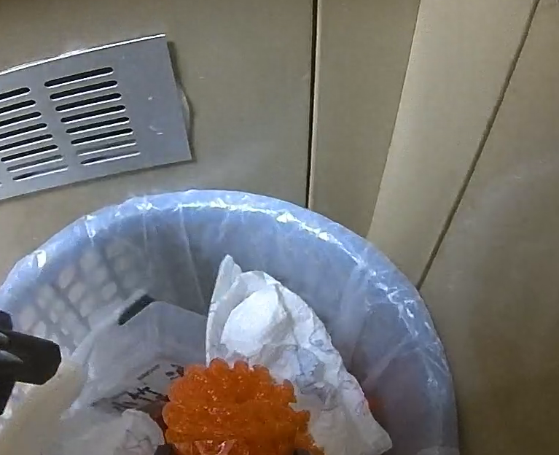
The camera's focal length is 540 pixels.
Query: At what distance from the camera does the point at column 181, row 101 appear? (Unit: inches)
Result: 9.3
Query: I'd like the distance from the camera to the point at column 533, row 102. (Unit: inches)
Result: 6.3
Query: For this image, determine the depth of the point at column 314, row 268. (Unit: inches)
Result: 10.1
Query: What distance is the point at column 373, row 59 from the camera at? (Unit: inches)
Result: 9.4
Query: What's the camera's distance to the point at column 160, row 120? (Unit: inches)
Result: 9.5
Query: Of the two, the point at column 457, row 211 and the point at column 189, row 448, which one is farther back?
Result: point at column 457, row 211
